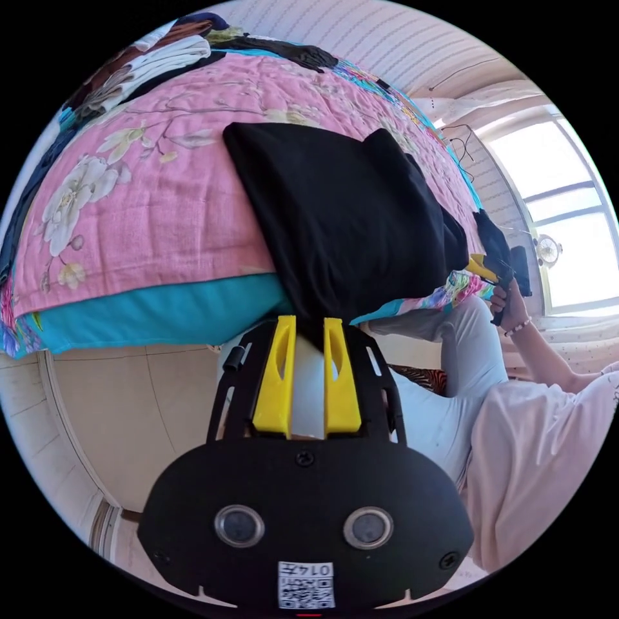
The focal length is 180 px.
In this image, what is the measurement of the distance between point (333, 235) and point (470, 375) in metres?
0.466

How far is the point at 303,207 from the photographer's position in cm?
15.5

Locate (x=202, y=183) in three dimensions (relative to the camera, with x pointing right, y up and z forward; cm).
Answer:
(-10.6, 12.8, 12.8)

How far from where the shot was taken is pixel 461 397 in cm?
29.0

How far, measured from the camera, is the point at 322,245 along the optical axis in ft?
0.561

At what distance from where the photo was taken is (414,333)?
0.657 metres

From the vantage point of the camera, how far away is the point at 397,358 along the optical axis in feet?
3.464

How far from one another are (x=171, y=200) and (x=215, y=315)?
12.3cm

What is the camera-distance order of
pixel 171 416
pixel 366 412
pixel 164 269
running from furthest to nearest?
pixel 171 416 → pixel 164 269 → pixel 366 412

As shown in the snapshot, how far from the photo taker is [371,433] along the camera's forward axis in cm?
5.7

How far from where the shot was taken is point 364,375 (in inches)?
3.15

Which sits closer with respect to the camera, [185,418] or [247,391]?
[247,391]

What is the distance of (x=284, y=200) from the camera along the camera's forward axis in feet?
0.498

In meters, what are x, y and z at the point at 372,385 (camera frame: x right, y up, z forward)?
(0.027, -0.031, 0.076)

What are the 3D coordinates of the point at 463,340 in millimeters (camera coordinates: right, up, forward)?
(434, -71, 413)

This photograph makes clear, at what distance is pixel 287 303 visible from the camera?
7.79 inches

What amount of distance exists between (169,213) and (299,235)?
12.6cm

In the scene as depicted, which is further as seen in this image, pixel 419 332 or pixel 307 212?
pixel 419 332

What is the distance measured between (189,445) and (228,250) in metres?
0.819

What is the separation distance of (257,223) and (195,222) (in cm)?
6.0

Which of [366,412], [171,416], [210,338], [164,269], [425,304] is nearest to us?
[366,412]

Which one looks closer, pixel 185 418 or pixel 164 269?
pixel 164 269

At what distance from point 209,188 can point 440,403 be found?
0.447m
